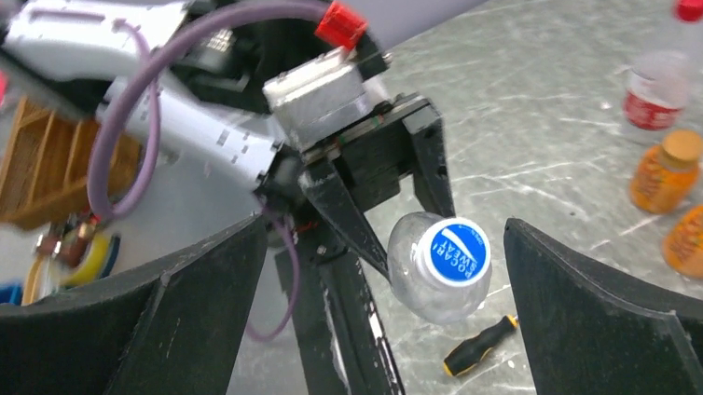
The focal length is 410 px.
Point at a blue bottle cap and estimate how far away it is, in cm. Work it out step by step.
Position in the image: (453, 243)
Opposite edges: (442, 219), (470, 284)
Size in the image = √((470 − 442)² + (284 − 219)²) = 71 px
Physical size ≈ 3.0 cm
Depth = focal length × physical size ÷ size in the image = 410 × 3.0 ÷ 71 = 17.3 cm
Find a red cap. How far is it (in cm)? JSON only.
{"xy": [695, 3], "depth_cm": 38.6}
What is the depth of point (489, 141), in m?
0.637
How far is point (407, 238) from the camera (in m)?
0.233
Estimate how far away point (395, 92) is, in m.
0.739
